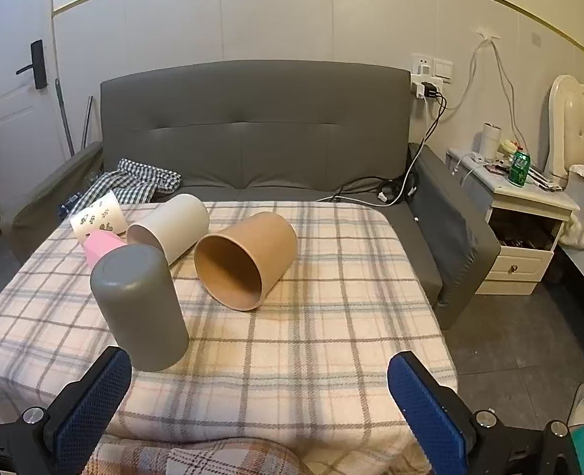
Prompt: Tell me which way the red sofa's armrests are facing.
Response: The sofa is grey, not red, and its armrests angle outward toward the camera.

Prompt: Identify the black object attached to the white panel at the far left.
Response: It is a door handle.

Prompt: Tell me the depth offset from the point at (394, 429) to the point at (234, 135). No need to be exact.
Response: 32 inches.

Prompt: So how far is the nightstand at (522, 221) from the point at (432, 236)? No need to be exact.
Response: 29 inches.

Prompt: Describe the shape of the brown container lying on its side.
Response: It is a hollow, slightly tapered cylinder with a round opening.

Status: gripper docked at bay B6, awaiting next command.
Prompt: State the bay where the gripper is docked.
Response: The gripper is docked at bay B6.

